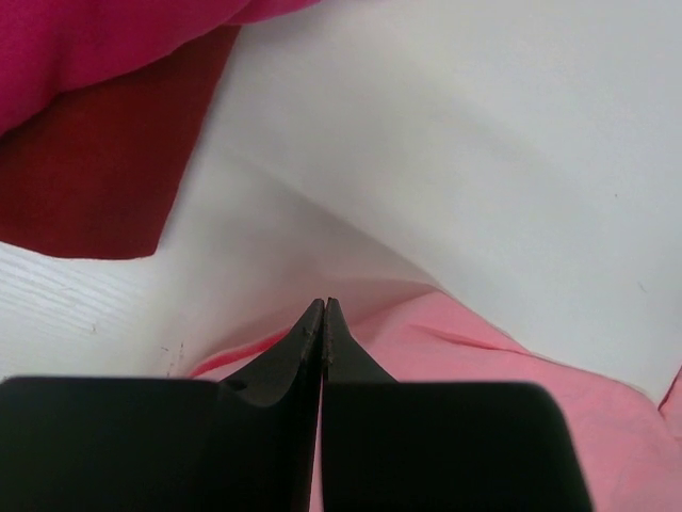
how far between the bright magenta cloth t-shirt @ (96, 32) and point (65, 338)
(in centimeters) Roughly is fine.
14
Which lies at the greater depth: the bright magenta cloth t-shirt @ (96, 32) or the dark red cloth t-shirt @ (85, 181)?
dark red cloth t-shirt
Which is closer to where the photo was taken from, point (281, 120) or point (539, 265)?
point (281, 120)
